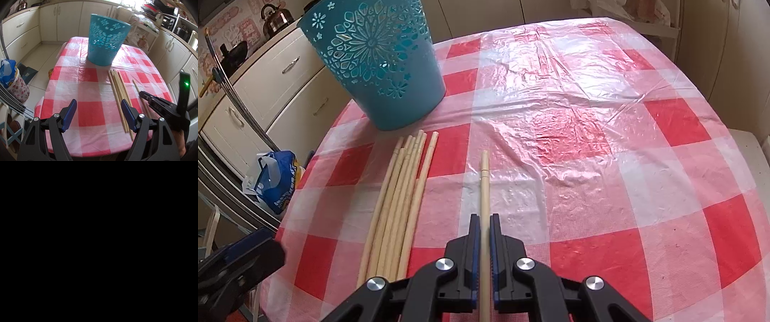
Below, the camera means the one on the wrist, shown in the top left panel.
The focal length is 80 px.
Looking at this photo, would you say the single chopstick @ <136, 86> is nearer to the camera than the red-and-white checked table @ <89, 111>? no
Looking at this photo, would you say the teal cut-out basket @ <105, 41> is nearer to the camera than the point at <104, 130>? no
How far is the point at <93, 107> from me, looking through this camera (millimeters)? 163
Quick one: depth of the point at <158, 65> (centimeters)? 76.4
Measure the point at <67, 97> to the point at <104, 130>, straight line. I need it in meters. 0.108
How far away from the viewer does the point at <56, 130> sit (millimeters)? 51
